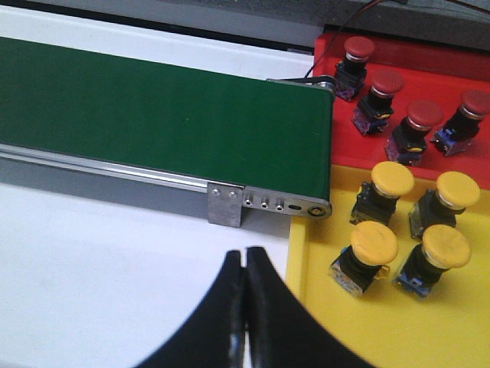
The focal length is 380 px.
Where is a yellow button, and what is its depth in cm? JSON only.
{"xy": [373, 241], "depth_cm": 30.5}
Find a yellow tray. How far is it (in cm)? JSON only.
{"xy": [395, 330], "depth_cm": 33.6}
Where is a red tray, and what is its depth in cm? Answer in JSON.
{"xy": [438, 73], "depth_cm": 56.7}
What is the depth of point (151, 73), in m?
0.421
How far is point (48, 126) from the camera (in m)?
0.365
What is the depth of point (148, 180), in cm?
35.1
